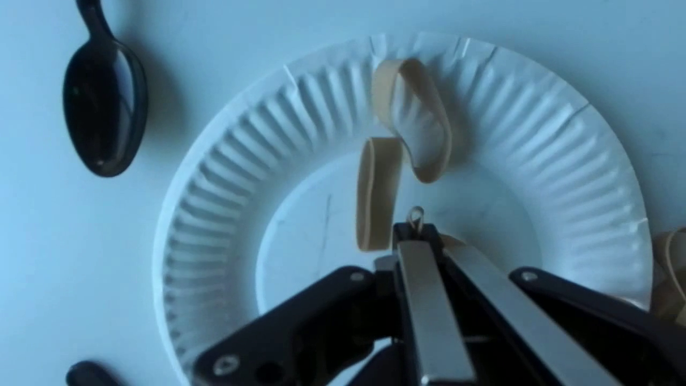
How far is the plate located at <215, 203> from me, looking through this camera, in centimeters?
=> approximately 18 cm
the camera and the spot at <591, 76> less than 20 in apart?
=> yes
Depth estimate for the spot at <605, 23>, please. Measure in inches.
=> approximately 7 in
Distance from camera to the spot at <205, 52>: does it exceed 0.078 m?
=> yes
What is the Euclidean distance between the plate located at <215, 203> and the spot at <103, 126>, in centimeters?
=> approximately 5 cm
